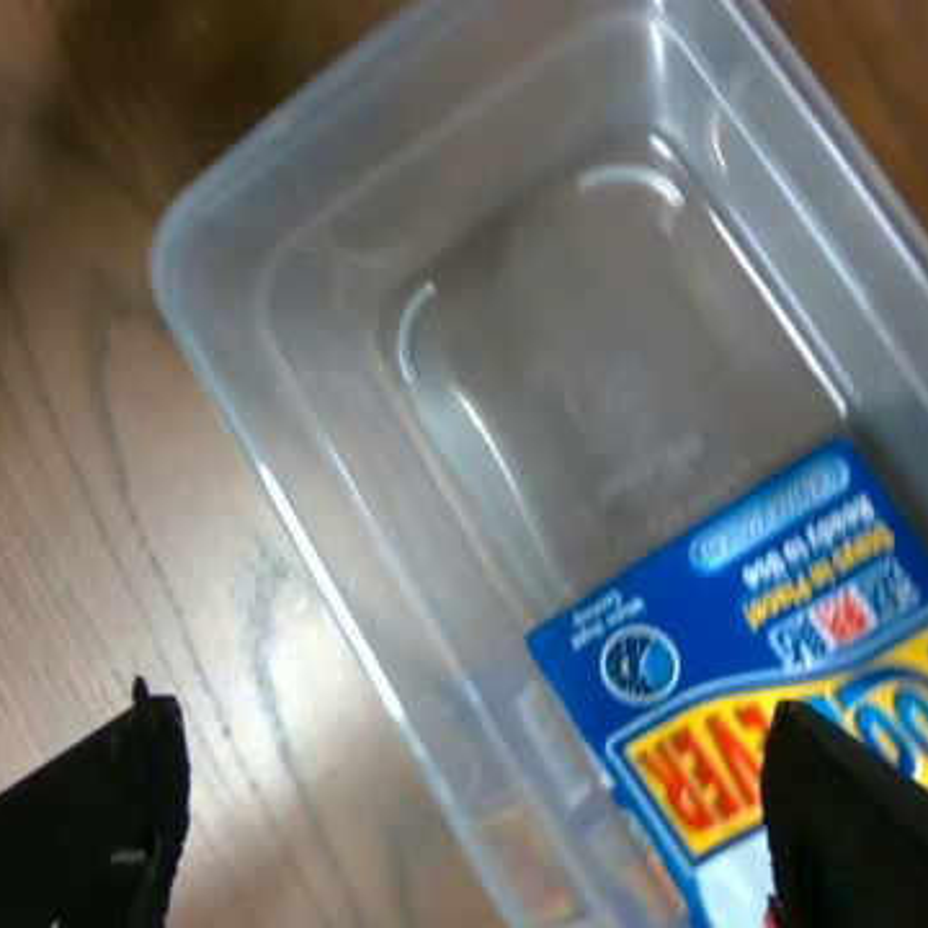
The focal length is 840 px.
My fingers reach the container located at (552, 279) once I move twenty-three millimetres to the right, fourteen millimetres up and one hundred eighty-nine millimetres forward.
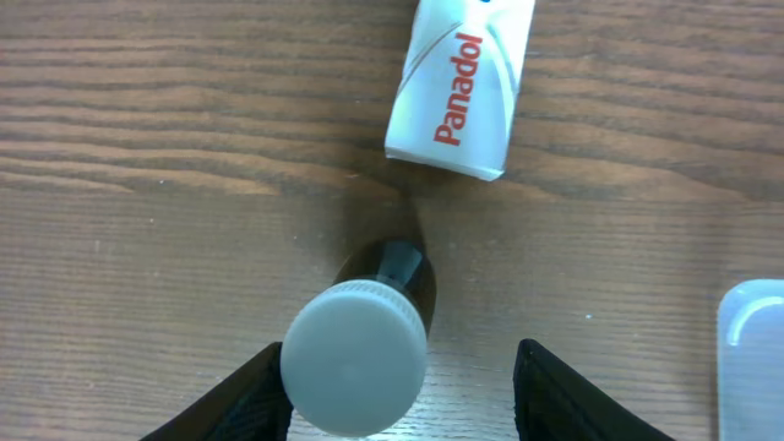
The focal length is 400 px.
My fingers reach the white cap once I move seven millimetres to the left, seventeen millimetres up and eleven millimetres back.
